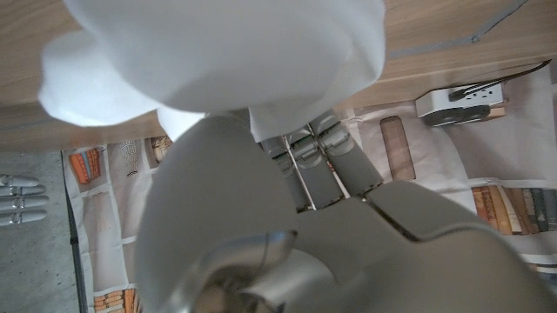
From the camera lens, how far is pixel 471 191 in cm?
47.3

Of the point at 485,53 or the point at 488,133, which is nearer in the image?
the point at 485,53

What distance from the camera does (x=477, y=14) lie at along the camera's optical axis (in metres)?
0.224

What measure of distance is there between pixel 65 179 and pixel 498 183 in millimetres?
1415

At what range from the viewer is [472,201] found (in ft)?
1.548

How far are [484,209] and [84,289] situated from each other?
1.323 meters

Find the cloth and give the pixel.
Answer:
(218,52)

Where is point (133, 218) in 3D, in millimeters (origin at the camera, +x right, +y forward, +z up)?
(-516, 711, -192)

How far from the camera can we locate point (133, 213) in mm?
711

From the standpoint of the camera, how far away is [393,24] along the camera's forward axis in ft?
0.755

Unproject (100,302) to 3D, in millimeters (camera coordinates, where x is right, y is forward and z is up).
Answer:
(-660, 736, -491)

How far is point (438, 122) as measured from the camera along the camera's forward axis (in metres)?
0.483

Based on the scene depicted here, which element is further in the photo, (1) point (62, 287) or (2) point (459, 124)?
(1) point (62, 287)

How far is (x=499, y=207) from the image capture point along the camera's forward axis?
45.9 cm

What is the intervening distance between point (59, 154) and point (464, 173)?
136.5 centimetres

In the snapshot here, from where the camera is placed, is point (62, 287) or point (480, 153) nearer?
point (480, 153)

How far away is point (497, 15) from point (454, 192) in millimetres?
391

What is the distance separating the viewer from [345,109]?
21.91 inches
